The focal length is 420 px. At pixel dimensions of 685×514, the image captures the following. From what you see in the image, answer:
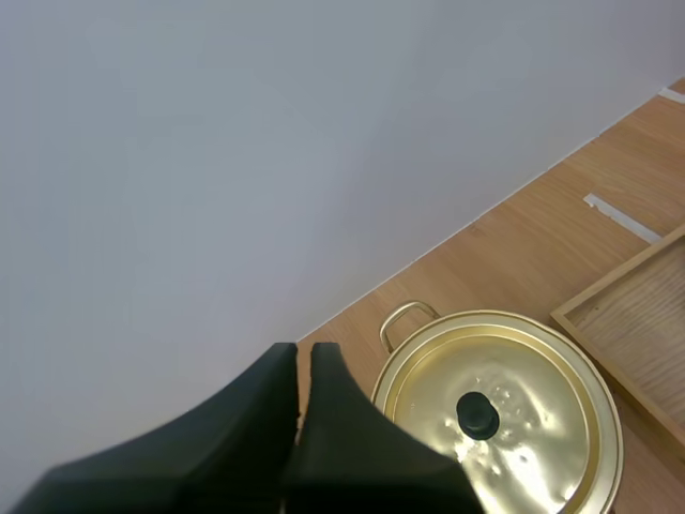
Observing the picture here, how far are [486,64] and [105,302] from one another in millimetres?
379

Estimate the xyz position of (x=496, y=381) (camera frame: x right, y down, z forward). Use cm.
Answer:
(10.7, 9.2, 30.4)

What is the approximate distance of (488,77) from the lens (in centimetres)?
36.7

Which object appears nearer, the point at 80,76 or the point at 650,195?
the point at 80,76

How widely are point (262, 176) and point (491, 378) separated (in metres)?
0.234

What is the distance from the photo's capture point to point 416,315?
1.468ft

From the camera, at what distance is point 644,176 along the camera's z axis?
431 millimetres

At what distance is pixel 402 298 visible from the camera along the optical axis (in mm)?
466

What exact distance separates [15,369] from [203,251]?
0.600ft

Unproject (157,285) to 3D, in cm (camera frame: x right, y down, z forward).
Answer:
(-16.3, 2.5, 35.2)

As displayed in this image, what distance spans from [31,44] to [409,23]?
0.236 m

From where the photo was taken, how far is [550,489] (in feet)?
0.848

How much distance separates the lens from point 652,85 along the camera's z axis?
1.549 ft

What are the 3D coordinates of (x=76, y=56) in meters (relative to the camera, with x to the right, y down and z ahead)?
(-0.153, -0.111, 0.230)

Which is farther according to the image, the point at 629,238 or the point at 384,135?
the point at 629,238

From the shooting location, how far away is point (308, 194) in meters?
0.363

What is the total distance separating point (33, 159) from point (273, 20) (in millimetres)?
171

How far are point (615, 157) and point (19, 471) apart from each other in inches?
28.01

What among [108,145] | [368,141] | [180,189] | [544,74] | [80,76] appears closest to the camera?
[80,76]

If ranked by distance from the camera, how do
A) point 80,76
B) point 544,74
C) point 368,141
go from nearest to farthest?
point 80,76 < point 368,141 < point 544,74

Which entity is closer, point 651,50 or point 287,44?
point 287,44

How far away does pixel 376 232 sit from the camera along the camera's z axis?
43.0 cm

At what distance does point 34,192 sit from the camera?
0.862 feet
